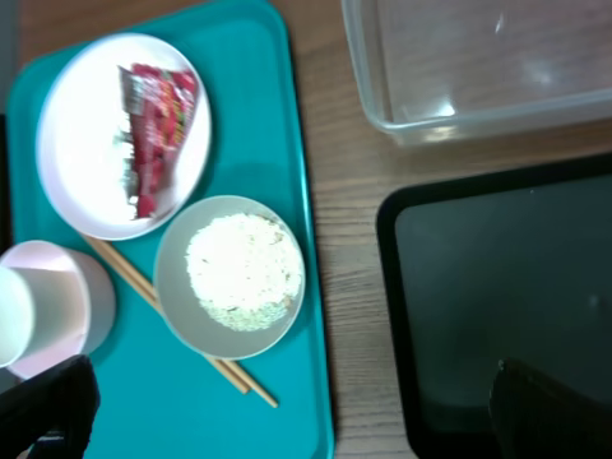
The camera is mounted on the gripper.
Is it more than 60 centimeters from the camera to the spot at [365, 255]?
no
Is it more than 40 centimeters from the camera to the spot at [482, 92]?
no
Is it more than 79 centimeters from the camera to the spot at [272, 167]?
no
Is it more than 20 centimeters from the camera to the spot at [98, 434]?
yes
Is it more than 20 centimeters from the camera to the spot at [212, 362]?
yes
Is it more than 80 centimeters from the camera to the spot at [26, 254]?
no
